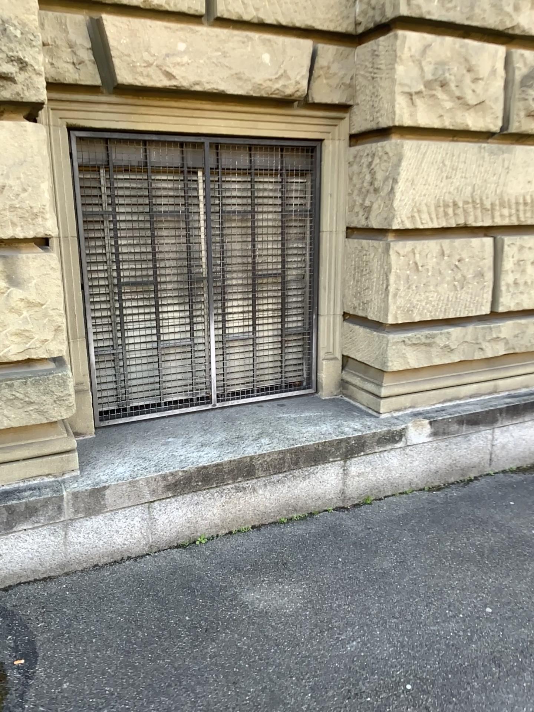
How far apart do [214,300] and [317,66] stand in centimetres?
138

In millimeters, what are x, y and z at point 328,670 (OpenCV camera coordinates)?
(220, 1138, 2076)

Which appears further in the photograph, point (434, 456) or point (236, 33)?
point (434, 456)

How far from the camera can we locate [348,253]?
3424mm

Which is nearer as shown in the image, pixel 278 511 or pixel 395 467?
pixel 278 511

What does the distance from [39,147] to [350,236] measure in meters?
1.74

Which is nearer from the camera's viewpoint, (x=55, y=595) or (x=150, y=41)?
(x=55, y=595)

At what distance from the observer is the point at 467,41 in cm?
303

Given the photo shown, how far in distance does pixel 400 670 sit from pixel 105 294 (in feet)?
7.28

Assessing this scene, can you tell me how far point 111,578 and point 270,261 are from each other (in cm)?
194

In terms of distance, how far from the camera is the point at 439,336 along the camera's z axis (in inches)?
133

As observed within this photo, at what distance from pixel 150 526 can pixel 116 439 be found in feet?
1.78

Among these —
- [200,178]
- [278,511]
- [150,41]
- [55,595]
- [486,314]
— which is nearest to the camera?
[55,595]

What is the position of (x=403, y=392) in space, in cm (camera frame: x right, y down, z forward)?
(80, 26, 342)

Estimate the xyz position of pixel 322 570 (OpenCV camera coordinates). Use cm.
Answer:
(26, 100, 264)

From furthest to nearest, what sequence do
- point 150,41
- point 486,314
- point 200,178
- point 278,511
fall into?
point 486,314 → point 200,178 → point 278,511 → point 150,41

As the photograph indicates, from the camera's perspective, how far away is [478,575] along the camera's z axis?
2.61 m

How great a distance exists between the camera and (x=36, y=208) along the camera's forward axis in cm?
238

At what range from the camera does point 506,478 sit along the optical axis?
3.52 meters

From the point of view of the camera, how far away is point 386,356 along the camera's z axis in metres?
3.30

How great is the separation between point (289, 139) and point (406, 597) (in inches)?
94.4

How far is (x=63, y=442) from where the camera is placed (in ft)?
8.68

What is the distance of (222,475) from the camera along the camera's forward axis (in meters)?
2.86
